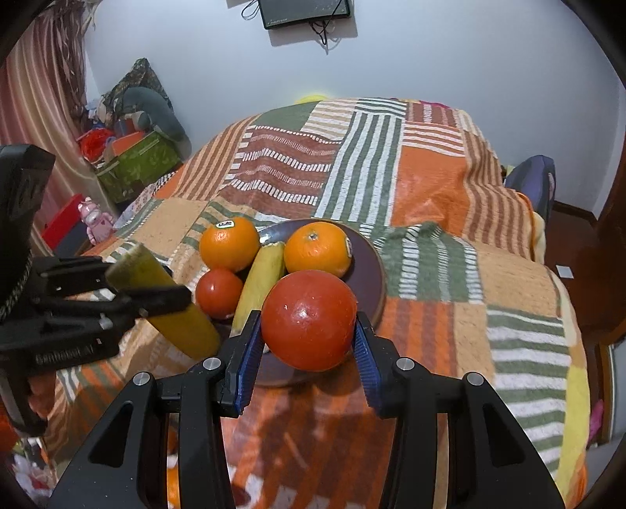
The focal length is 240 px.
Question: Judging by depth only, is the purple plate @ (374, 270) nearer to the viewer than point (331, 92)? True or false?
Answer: true

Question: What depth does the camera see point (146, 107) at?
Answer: about 99.9 cm

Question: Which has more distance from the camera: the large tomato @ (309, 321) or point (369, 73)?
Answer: point (369, 73)

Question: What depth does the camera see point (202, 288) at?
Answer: about 21.0 cm

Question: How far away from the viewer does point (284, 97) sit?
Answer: about 103.5 cm

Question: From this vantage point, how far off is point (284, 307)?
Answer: about 10.0 cm

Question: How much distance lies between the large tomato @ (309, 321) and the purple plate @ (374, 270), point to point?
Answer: about 13.4 cm

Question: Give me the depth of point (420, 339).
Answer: about 17.1 cm

